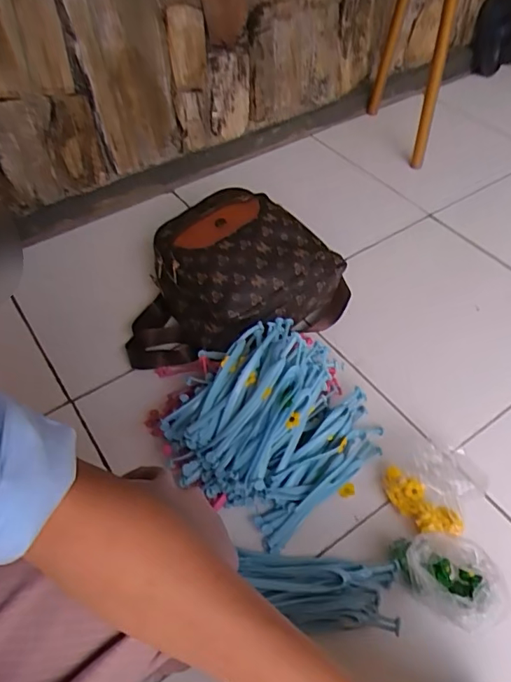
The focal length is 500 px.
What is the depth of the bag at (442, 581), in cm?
57.2
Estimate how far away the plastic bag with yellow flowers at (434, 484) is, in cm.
65.0
